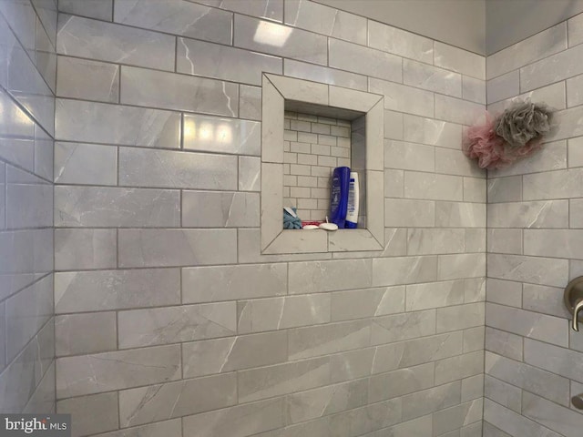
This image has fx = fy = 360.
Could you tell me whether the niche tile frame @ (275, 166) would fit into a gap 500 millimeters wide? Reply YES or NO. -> YES
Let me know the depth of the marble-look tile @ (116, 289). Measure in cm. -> About 89.1 centimeters
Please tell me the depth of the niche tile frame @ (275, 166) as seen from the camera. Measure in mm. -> About 1034 millimeters
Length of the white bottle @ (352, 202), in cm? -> About 18.3 centimeters
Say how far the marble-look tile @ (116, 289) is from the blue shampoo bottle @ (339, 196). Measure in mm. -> About 690 millimeters
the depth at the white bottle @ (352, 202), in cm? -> About 116.1 centimeters
